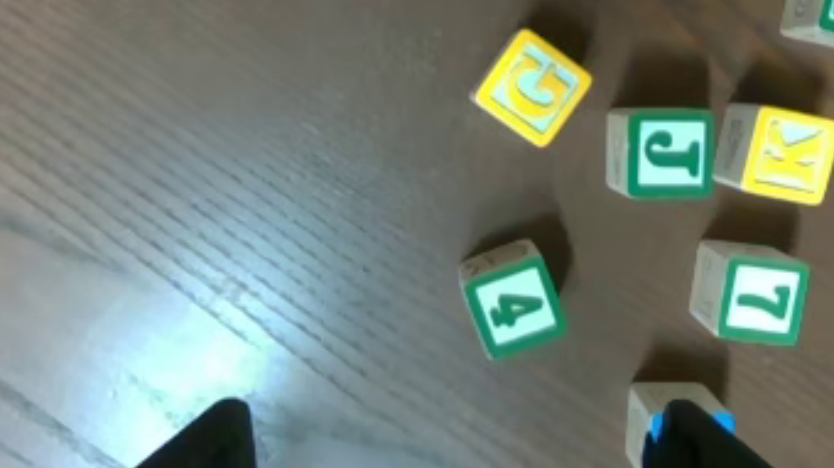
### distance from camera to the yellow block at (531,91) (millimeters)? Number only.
268

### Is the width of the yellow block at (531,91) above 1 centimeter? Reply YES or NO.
YES

